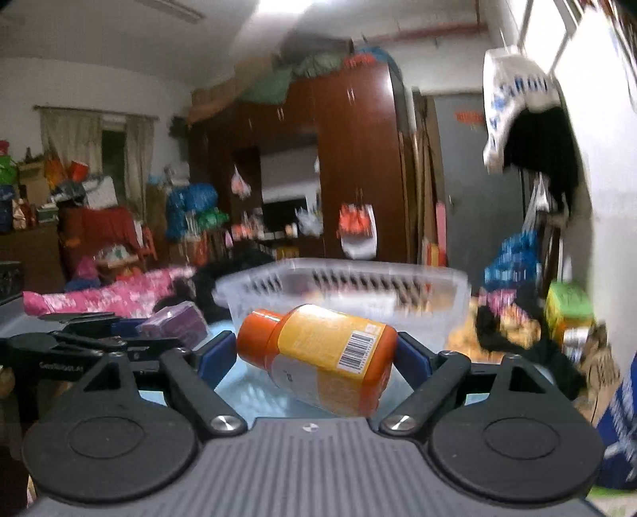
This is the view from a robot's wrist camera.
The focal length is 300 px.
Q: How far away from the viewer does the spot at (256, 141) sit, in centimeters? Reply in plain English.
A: The camera is separated from the spot at (256, 141) by 298.7 cm.
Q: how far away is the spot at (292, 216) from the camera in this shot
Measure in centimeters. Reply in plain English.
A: The camera is separated from the spot at (292, 216) by 316.3 cm.
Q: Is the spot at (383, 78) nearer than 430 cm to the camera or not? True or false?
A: True
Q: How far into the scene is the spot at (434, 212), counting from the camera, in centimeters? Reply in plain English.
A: The z-distance from the camera to the spot at (434, 212) is 262.5 cm.
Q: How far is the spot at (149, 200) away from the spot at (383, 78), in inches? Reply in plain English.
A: The distance from the spot at (149, 200) to the spot at (383, 78) is 122.0 in.
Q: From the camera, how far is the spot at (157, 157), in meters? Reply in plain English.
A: From the lens, the spot at (157, 157) is about 3.457 m away.
